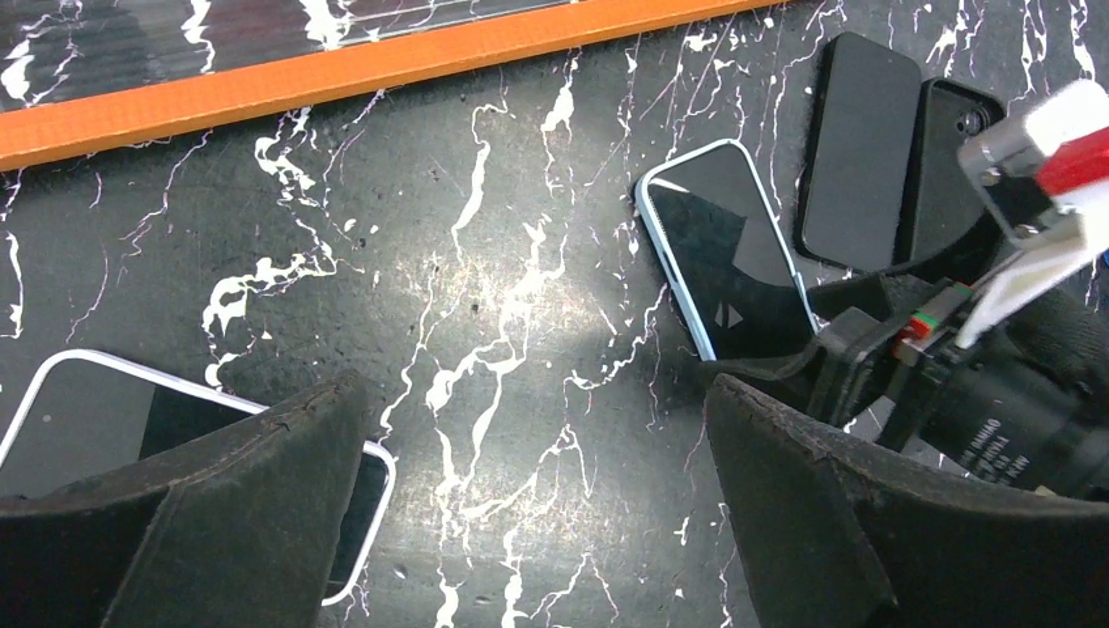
Compute the real length of the black phone near 867,90. Measure in inches.
Roughly 5.9 inches.

Report the depth value at the black phone near 867,90. Measure in inches.
Roughly 14.2 inches.

